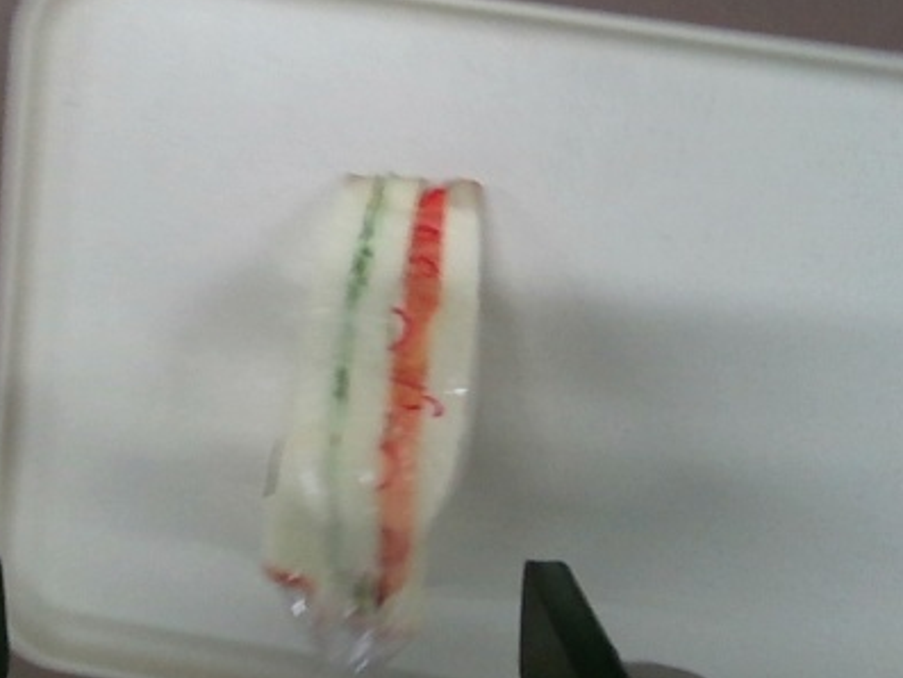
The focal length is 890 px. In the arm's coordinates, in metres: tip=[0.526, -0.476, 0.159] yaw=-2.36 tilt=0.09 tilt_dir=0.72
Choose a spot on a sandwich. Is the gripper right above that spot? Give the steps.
Sandwich: pixel (378, 412)
Spot straight below the gripper: (323, 413)
Offset right in the picture ≈ 0.017 m
Offset up in the picture ≈ 0.000 m
Picture right, in the arm's axes = (cos(yaw), sin(yaw)) = (cos(-2.36), sin(-2.36)) = (-0.710, -0.704)
Picture up, in the arm's axes = (-sin(yaw), cos(yaw)) = (0.704, -0.710)
Move = offset right · picture right + offset up · picture up = 0.017 · (-0.710, -0.704) + 0.000 · (0.704, -0.710) = (-0.012, -0.012) m
Goal = tip + move = (0.526, -0.476) + (-0.012, -0.012) = (0.514, -0.488) m
Distance to move = √((-0.012)² + (-0.012)²) = 0.017 m
Lined up (within 0.02 m)? 0.017 < 0.02, so yes
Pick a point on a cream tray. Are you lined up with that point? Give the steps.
Cream tray: pixel (717, 255)
Spot straight below the gripper: (323, 413)
Offset right in the picture ≈ 0.130 m
Offset up in the picture ≈ 0.039 m
Picture right, in the arm's axes = (cos(yaw), sin(yaw)) = (cos(-2.36), sin(-2.36)) = (-0.710, -0.704)
Picture up, in the arm's axes = (-sin(yaw), cos(yaw)) = (0.704, -0.710)
Move = offset right · picture right + offset up · picture up = 0.130 · (-0.710, -0.704) + 0.039 · (0.704, -0.710) = (-0.065, -0.119) m
Goal = tip + move = (0.526, -0.476) + (-0.065, -0.119) = (0.461, -0.595) m
Distance to move = √((-0.065)² + (-0.119)²) = 0.136 m
Lined up (within 0.02 m)? 0.136 ≥ 0.02, so no
